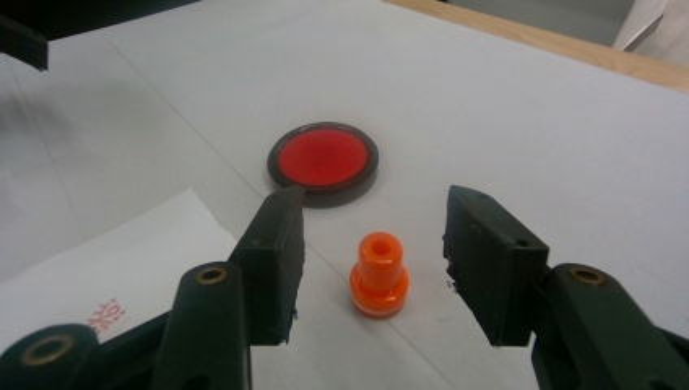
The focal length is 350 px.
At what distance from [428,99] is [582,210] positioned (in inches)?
5.45

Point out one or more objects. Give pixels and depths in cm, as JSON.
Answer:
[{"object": "paper", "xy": [122, 260], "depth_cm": 18.8}]

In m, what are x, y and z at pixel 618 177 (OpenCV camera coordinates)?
(0.167, -0.010, 0.213)

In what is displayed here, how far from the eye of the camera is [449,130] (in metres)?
0.254

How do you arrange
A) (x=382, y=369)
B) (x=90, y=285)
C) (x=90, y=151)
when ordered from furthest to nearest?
(x=90, y=151) → (x=90, y=285) → (x=382, y=369)

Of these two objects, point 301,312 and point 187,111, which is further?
point 187,111

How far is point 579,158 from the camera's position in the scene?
22.7cm

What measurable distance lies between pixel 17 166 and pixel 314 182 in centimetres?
21.9

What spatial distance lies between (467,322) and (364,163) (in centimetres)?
10.5

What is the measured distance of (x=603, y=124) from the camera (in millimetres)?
251

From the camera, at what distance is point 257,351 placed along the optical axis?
0.152 meters

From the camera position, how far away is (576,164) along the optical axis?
223 mm

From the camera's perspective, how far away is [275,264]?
2.86 inches

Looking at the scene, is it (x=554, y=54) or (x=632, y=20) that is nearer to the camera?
(x=554, y=54)

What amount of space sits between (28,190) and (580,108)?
0.394 meters

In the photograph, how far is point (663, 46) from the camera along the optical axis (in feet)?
5.231

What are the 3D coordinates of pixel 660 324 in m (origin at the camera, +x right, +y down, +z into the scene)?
(0.136, 0.056, 0.151)

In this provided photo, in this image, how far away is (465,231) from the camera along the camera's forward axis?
89 millimetres
